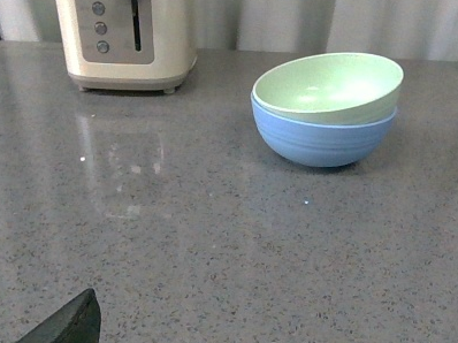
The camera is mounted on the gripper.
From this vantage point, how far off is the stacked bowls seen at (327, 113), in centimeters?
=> Somewhere near 37.0 cm.
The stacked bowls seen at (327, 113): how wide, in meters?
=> The stacked bowls seen at (327, 113): about 0.126 m.
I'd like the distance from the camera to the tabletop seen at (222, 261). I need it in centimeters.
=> Depth: 30.9 cm.
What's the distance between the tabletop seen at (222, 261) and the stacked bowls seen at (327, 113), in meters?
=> About 0.152 m.
